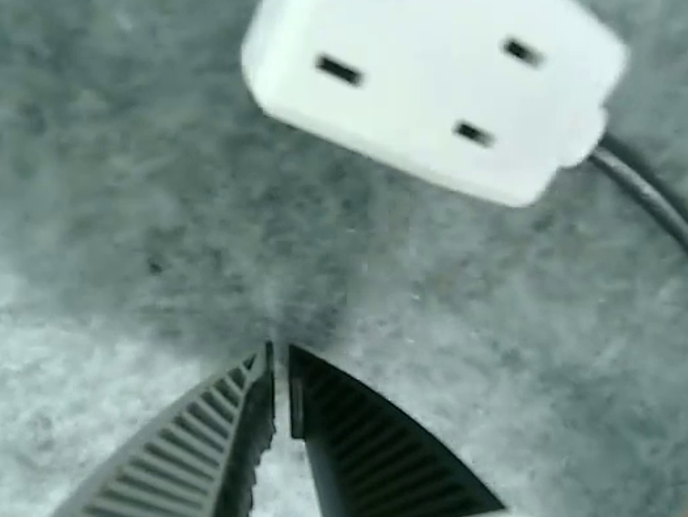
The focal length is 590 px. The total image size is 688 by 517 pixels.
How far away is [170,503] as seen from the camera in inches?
3.22

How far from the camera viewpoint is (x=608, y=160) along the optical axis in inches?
4.48

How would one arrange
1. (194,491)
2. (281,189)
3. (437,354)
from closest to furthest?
(194,491) → (281,189) → (437,354)

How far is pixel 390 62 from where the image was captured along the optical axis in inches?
3.29

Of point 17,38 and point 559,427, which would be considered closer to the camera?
point 17,38

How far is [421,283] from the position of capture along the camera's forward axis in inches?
4.90

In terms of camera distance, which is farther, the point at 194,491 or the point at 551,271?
the point at 551,271

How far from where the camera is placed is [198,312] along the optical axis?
0.399ft

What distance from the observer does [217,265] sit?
11.7 centimetres

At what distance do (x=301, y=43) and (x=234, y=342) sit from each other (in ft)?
0.221

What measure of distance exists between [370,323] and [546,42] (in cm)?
6.6

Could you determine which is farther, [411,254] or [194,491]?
[411,254]

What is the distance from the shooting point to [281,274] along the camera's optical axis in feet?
0.392

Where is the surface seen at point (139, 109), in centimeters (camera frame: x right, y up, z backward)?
(-3.4, 2.5, -10.0)

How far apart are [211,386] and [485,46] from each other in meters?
0.073

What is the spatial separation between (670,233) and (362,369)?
72 mm

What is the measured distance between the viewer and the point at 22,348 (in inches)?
4.75

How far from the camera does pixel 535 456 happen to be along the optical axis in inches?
6.05

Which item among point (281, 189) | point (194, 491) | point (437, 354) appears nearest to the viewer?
point (194, 491)

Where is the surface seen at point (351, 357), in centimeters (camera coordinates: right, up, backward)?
(0.2, -2.2, -13.2)

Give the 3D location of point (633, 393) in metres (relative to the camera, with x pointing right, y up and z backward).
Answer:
(0.072, -0.034, -0.147)

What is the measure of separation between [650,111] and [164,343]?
0.348ft
